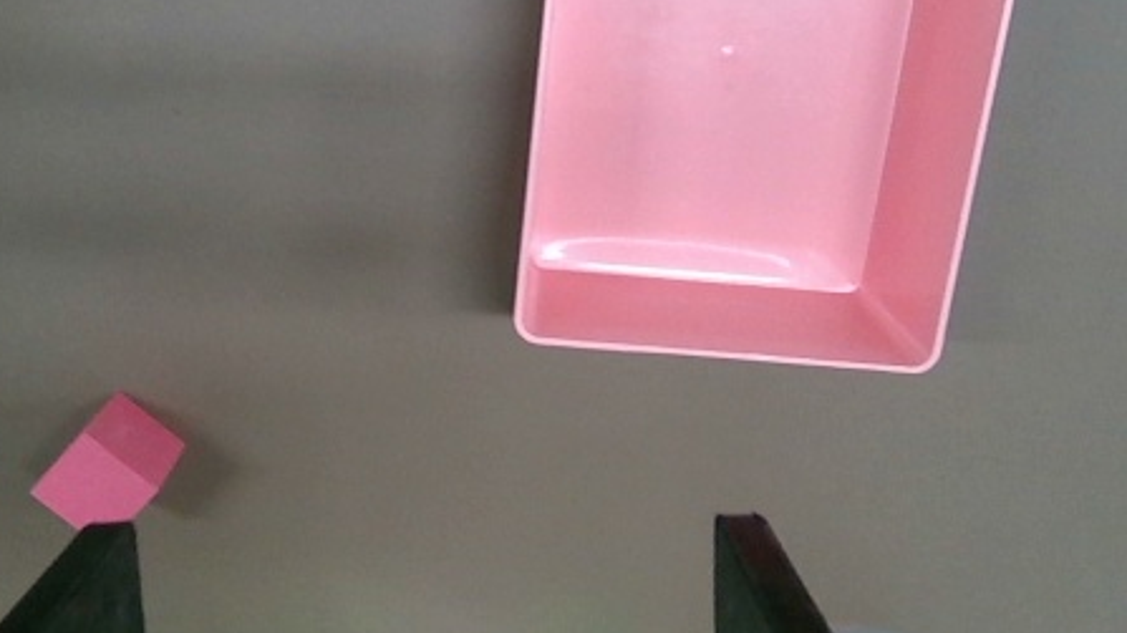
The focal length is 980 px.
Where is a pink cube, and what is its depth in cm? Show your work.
Pixel: (119, 462)
Endpoints: (76, 441), (147, 502)
Apparent span = sqrt((147 - 76)^2 + (502 - 441)^2) = 94 px
Physical span ≈ 5.9 cm
Depth = focal length * physical span / apparent span = 980 * 5.9 / 94 = 61.5 cm
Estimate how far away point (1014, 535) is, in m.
0.686
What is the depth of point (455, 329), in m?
0.654
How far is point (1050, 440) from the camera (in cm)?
66.7
